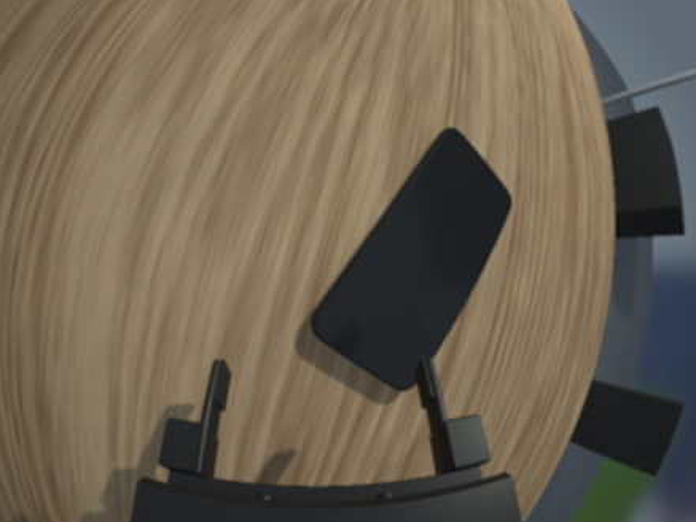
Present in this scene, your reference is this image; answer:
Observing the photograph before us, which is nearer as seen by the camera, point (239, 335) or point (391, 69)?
point (239, 335)

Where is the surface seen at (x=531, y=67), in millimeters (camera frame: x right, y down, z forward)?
(212, -218, 237)

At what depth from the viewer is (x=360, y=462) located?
15.6 cm

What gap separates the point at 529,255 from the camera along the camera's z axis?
21.1 centimetres

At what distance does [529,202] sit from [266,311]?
22.1 cm

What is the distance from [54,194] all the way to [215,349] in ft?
0.403

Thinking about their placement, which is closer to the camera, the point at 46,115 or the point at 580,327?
the point at 46,115

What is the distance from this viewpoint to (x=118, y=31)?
10.1 cm

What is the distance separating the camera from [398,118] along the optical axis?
16.7 cm

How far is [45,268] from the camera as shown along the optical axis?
0.093m

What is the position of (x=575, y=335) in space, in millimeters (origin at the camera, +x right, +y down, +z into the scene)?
(255, 80, 251)

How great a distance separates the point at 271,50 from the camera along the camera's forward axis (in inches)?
5.42

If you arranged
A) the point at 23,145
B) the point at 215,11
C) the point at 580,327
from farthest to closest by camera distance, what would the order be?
the point at 580,327, the point at 215,11, the point at 23,145

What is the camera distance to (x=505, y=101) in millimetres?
210

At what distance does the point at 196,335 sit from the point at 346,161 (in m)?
0.119

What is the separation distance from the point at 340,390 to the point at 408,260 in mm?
81

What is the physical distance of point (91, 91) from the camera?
9.9 centimetres
